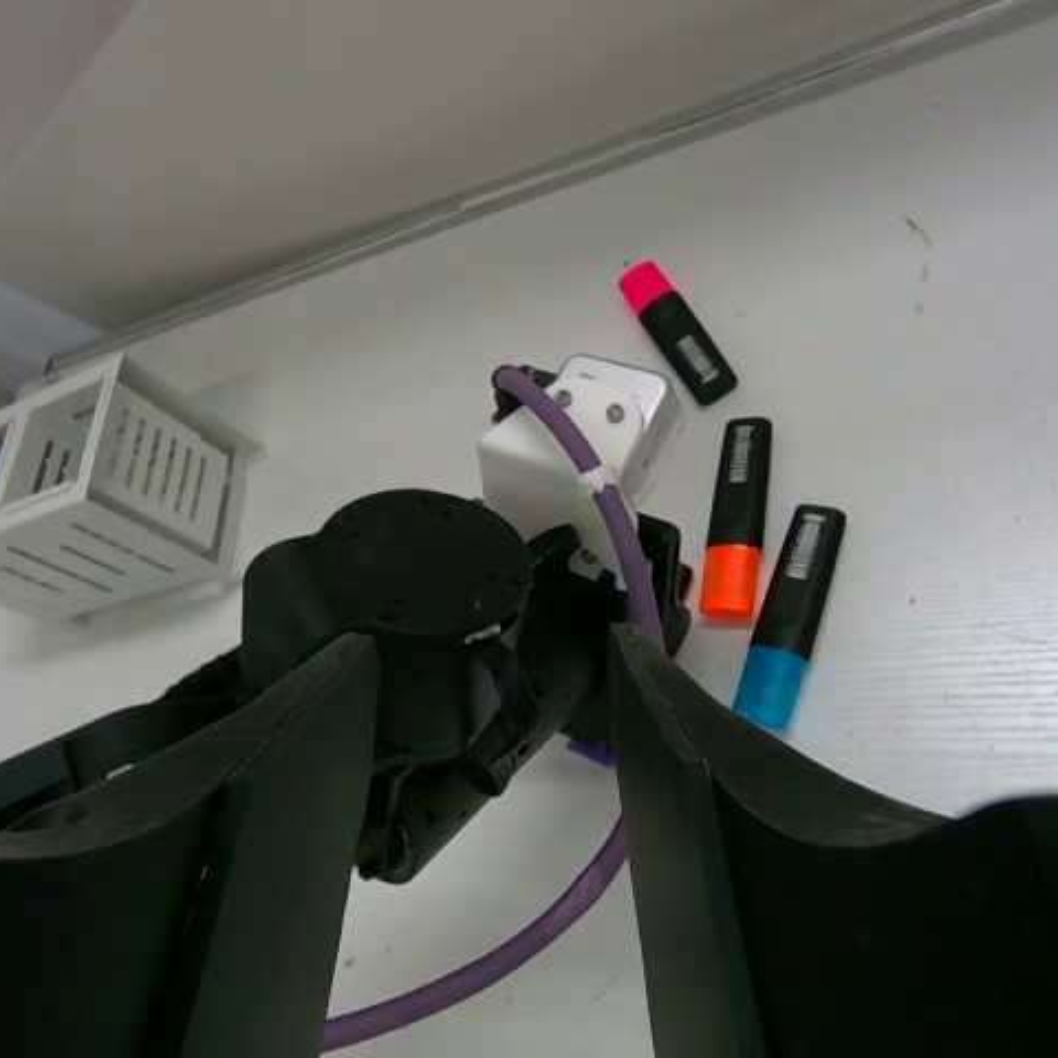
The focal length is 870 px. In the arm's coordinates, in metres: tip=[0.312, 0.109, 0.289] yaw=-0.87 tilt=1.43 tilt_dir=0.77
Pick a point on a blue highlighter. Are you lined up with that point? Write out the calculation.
Blue highlighter: at (790, 618)
Spot straight below the gripper: (832, 877)
Error right in the picture ≈ 0.005 m (measured parallel to the ground, though from here the point appears left of the landing spot)
Error up in the picture ≈ 0.107 m
Picture right, in the arm's axes = (cos(yaw), sin(yaw)) = (cos(-0.87), sin(-0.87)) = (0.645, -0.764)
Picture up, in the arm's axes = (-sin(yaw), cos(yaw)) = (0.764, 0.645)
Move = error right · picture right + error up · picture up = 0.005 · (0.645, -0.764) + 0.107 · (0.764, 0.645) = (0.085, 0.065) m
Target = tip + move = (0.312, 0.109) + (0.085, 0.065) = (0.397, 0.174) m
Distance to move = √(0.085² + 0.065²) = 0.107 m
Lined up (within 0.02 m)? 0.107 ≥ 0.02, so no
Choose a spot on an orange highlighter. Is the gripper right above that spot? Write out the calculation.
Orange highlighter: at (746, 457)
Spot straight below the gripper: (832, 877)
Error right in the picture ≈ -0.001 m
Error up in the picture ≈ 0.194 m
Picture right, in the arm's axes = (cos(yaw), sin(yaw)) = (cos(-0.87), sin(-0.87)) = (0.645, -0.764)
Picture up, in the arm's axes = (-sin(yaw), cos(yaw)) = (0.764, 0.645)
Move = error right · picture right + error up · picture up = -0.001 · (0.645, -0.764) + 0.194 · (0.764, 0.645) = (0.148, 0.126) m
Target = tip + move = (0.312, 0.109) + (0.148, 0.126) = (0.460, 0.235) m
Distance to move = √(0.148² + 0.126²) = 0.194 m
Lined up (within 0.02 m)? 0.194 ≥ 0.02, so no
